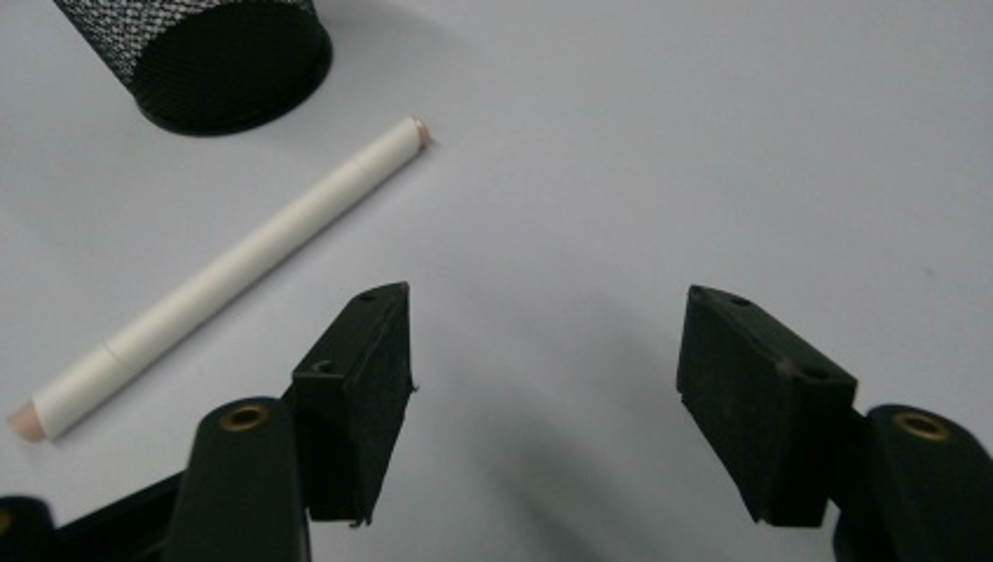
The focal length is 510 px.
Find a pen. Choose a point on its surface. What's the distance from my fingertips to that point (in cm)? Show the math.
Where the fingertips would meet: pixel (536, 310), depth ≈ 11.2 cm
Pen: pixel (221, 275), depth ≈ 15.7 cm
Ahead = object depth - fingertip depth = 15.7 - 11.2 = 4.5 cm
Right of the fingertips ≈ -9.4 cm
Down from the fingertips ≈ -0.8 cm
Straight-line distance = √(ahead² + right² + down²) = √(4.5² + (-9.4)² + (-0.8)²) = 10.5 cm
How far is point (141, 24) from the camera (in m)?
0.204
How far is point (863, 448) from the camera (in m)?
0.063
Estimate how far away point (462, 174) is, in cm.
18.3
